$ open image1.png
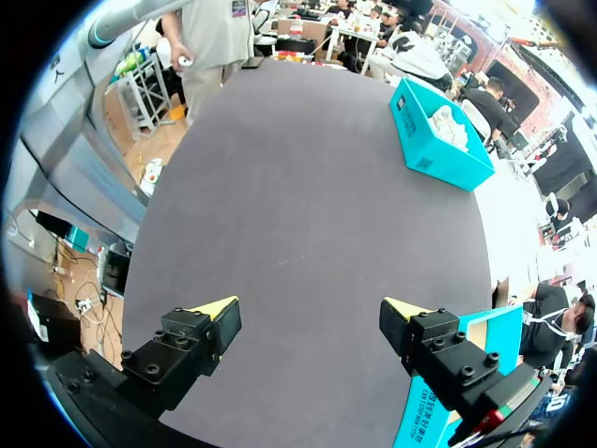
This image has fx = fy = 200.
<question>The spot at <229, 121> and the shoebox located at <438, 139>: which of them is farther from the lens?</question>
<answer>The spot at <229, 121>, it's more distant.</answer>
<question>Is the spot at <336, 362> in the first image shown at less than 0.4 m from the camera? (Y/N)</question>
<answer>Y</answer>
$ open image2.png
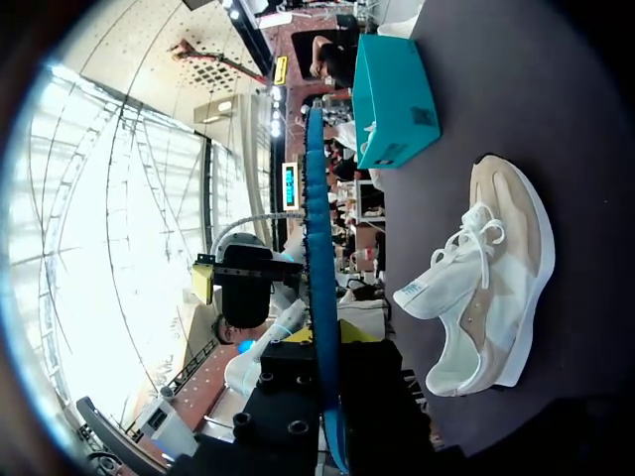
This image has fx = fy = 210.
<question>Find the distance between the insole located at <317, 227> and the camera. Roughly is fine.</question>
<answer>Depth: 0.08 m.</answer>
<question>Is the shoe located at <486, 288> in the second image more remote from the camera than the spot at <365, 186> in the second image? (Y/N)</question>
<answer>N</answer>
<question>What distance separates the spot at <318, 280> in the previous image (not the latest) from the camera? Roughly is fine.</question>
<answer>That's 0.35 m.</answer>
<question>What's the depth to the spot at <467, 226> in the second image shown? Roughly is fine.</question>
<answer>It's roughly 0.18 m from the lens.</answer>
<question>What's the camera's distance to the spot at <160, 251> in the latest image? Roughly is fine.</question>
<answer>About 3.73 m from the camera.</answer>
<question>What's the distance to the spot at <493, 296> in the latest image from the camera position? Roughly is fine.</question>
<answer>Roughly 0.14 m.</answer>
